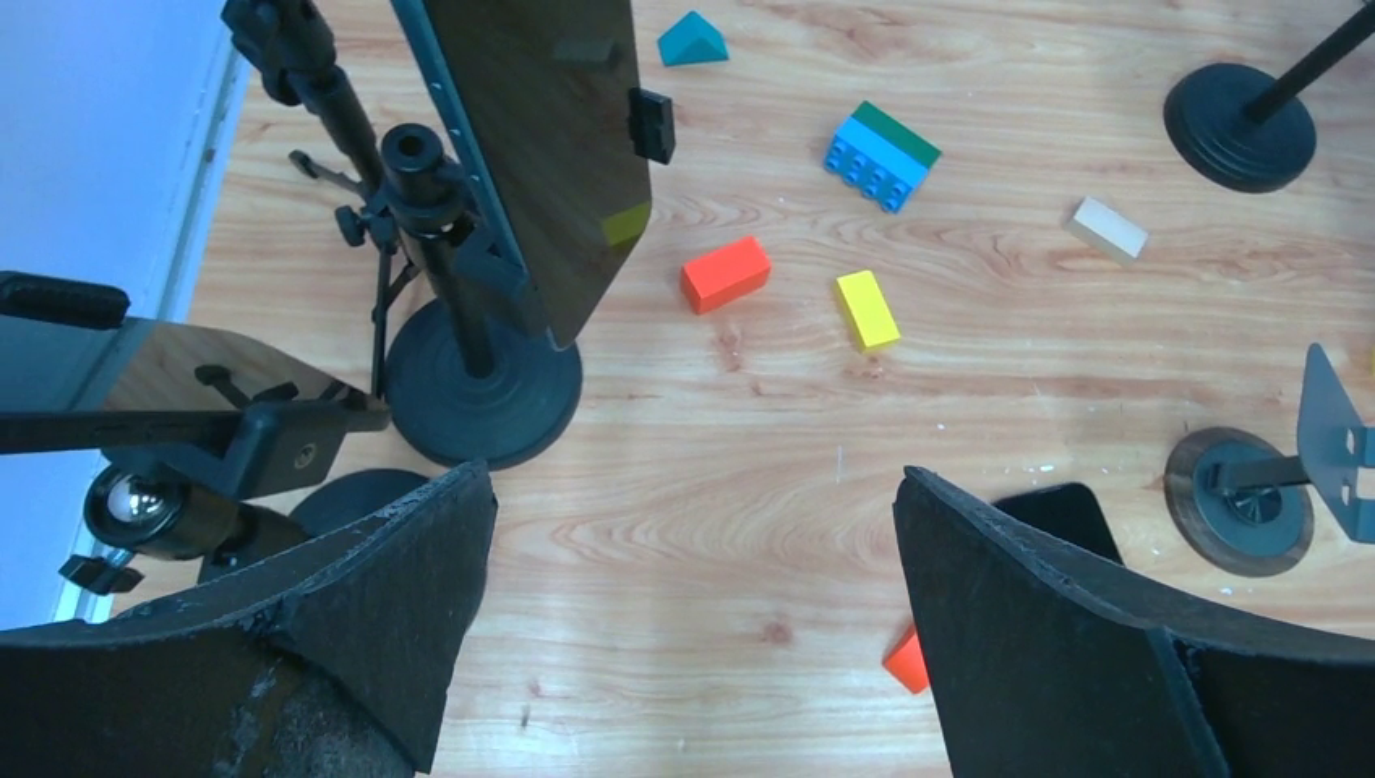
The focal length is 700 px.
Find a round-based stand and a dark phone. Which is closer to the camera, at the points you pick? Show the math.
Round-based stand: pixel (1247, 154), depth ≈ 51.2 cm
Dark phone: pixel (1058, 509), depth ≈ 41.4 cm
Comparison: 41.4 < 51.2
Answer: dark phone
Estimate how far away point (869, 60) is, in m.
0.53
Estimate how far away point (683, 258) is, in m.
0.45
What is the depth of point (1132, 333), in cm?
47.0
